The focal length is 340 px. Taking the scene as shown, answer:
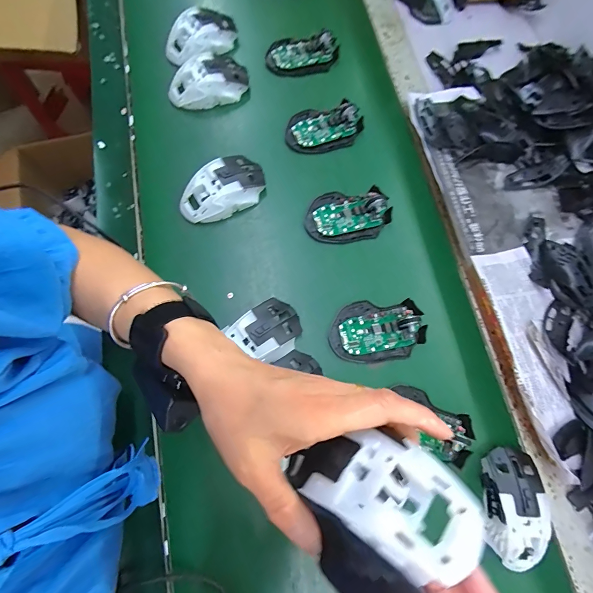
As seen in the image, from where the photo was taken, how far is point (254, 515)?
0.357 metres

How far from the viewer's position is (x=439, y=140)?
50.1 centimetres

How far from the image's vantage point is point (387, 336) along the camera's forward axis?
15.99 inches

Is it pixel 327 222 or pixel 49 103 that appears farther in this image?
pixel 49 103

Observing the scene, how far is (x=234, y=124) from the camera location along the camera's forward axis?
504mm

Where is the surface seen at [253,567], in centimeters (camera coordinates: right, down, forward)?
(-4.3, 27.5, 34.1)

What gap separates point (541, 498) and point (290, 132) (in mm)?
537

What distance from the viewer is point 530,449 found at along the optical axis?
0.389 meters

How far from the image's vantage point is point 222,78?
0.483m

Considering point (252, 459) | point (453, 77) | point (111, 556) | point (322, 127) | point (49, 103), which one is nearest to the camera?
point (252, 459)

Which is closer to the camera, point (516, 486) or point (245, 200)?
point (516, 486)

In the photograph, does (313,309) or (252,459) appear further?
(313,309)

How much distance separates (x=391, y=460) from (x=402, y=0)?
0.742 meters

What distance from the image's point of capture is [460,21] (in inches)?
23.28

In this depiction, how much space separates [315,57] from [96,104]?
1.129 ft

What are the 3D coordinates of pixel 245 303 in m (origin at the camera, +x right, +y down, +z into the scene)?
(-0.063, 0.008, 0.415)

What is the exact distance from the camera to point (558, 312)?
439 millimetres

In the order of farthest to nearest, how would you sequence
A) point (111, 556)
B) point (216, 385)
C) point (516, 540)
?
point (516, 540) > point (111, 556) > point (216, 385)

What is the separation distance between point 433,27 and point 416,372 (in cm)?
59.2

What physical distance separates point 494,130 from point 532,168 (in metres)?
0.080

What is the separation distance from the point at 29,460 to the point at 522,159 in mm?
651

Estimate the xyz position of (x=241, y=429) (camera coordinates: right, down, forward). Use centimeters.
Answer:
(-3.1, 7.4, 18.7)

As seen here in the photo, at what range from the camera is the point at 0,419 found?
0.612ft
